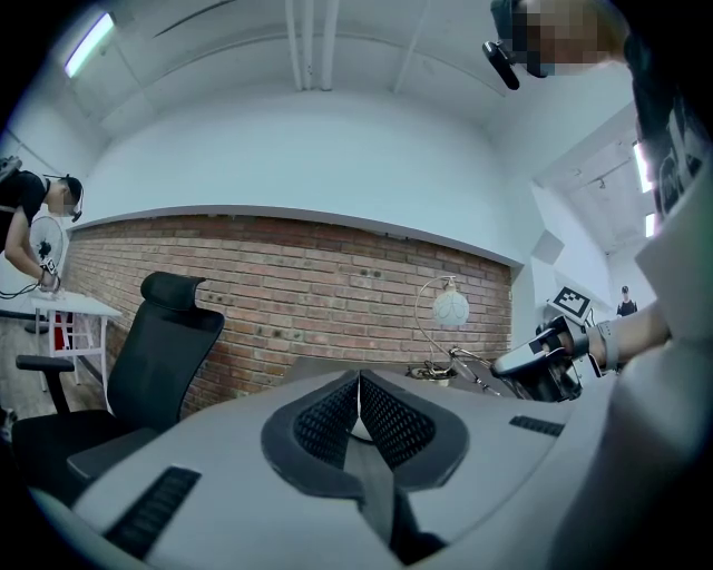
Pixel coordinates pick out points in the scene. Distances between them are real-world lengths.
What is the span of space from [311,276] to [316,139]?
853 mm

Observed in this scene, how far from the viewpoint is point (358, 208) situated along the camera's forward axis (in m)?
0.778

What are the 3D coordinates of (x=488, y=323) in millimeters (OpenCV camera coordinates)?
(879, 256, 934)

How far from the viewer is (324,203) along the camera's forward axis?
762 millimetres

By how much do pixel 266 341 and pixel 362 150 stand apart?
3.881 ft

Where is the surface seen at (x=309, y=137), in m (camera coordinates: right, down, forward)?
(-0.292, -0.921, 0.826)

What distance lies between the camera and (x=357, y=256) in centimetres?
88.5

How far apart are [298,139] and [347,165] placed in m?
0.389

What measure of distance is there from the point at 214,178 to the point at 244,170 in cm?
20.3

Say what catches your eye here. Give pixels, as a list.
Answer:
- white desk [45,301]

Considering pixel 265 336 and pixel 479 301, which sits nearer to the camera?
pixel 265 336

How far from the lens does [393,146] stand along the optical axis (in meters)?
0.880

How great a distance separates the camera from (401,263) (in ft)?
3.002

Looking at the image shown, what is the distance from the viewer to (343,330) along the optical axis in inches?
31.87

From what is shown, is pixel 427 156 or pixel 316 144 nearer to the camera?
pixel 316 144

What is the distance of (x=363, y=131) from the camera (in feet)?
2.885

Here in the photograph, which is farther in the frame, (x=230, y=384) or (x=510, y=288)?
(x=510, y=288)

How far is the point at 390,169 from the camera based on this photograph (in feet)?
2.759
